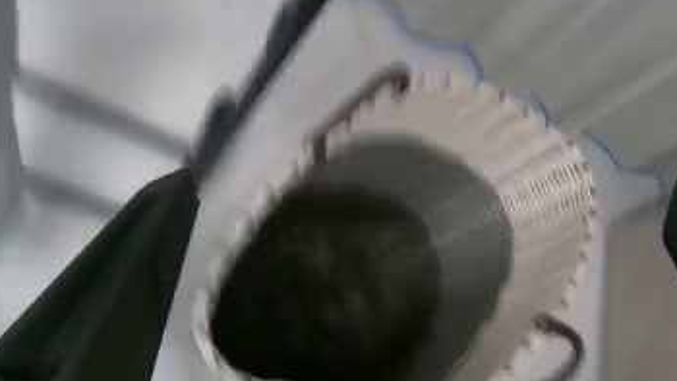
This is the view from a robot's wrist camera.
<question>Find the distance between pixel [544, 240] and the camera. Use mm.</question>
<answer>roughly 836mm</answer>
<question>Out of pixel [519, 267] and pixel [184, 118], which is closer in?</question>
<answer>pixel [519, 267]</answer>
<question>camera to pixel [103, 126] distance pls
Use mm.</question>
<answer>roughly 1006mm</answer>
<question>Along the viewing direction, how far away is pixel [422, 53] in mm?</question>
<answer>roughly 1378mm</answer>
<question>What's the camera depth reading for pixel [478, 20] in mm?</question>
<answer>roughly 1301mm</answer>
